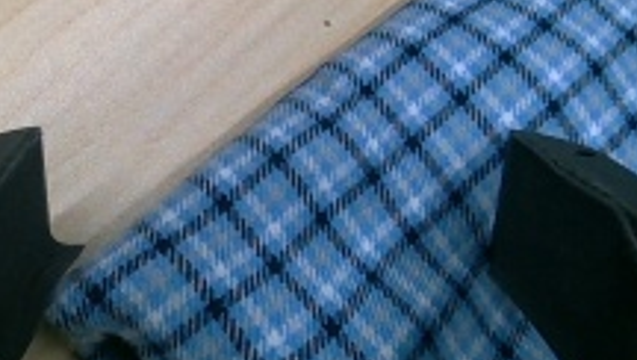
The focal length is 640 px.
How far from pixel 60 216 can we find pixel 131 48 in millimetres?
36

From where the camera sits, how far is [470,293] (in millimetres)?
98

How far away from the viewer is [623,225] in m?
0.08

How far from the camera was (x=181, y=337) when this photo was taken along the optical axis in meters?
0.09

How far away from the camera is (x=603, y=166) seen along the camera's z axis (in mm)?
87

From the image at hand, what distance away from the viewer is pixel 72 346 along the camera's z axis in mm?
100

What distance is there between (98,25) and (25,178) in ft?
0.17

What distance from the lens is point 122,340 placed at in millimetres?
98

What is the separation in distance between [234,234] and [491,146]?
45 mm

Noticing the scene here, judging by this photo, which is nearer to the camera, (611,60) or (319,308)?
(319,308)

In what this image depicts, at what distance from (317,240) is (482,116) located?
35mm

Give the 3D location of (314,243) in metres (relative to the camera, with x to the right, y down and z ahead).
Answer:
(-0.001, 0.010, 0.101)

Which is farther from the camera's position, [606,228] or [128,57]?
[128,57]

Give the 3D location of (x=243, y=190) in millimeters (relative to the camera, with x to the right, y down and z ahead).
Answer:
(-12, 2, 100)

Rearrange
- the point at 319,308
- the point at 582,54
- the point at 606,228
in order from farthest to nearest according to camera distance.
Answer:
1. the point at 582,54
2. the point at 319,308
3. the point at 606,228

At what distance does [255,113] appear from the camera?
4.77 inches

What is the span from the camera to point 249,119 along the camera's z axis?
0.395 ft

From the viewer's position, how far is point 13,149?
78 millimetres

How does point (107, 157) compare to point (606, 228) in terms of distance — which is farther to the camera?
point (107, 157)

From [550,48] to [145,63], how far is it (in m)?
0.07

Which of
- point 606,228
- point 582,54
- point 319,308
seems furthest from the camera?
point 582,54

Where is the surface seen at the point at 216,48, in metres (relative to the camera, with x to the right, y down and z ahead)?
(-0.020, -0.026, 0.124)

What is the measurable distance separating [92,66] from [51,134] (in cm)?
1.6
